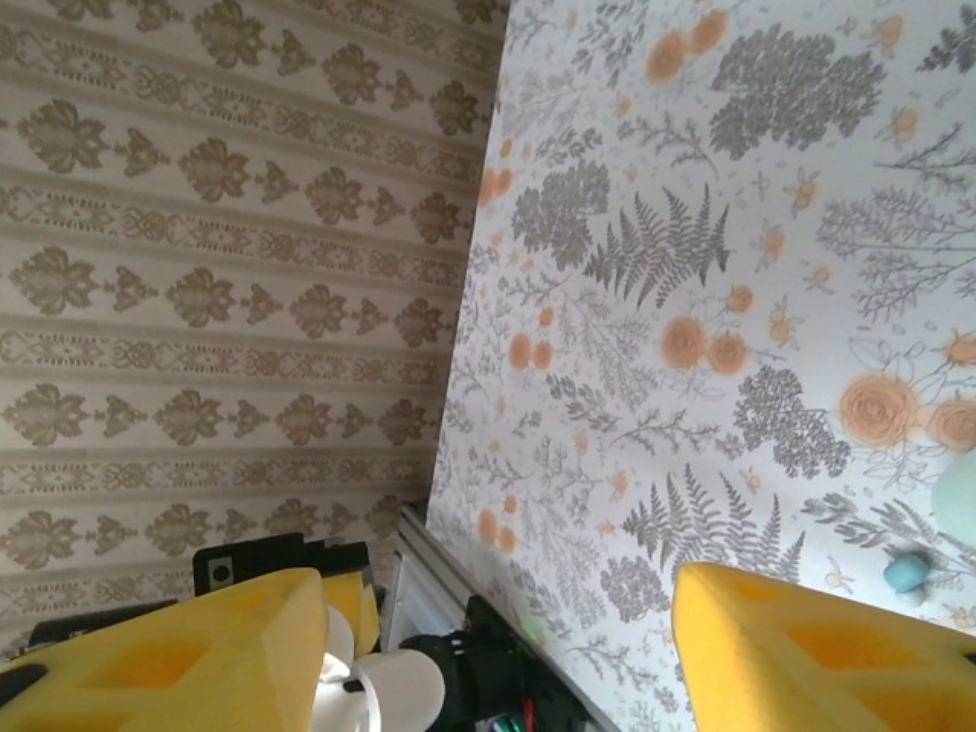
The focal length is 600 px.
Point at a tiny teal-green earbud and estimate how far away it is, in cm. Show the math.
Position in the image: (906, 572)
Edge pixels: (892, 587), (922, 558)
Apparent span = sqrt((922 - 892)**2 + (587 - 558)**2) = 42 px
True span ~ 2.1 cm
Distance from the camera = focal length * true span / apparent span = 600 * 2.1 / 42 = 30.0 cm
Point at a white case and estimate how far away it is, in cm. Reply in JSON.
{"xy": [400, 683], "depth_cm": 14.6}
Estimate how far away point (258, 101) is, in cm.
65.5
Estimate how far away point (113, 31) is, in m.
0.577
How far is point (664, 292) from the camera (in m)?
0.477
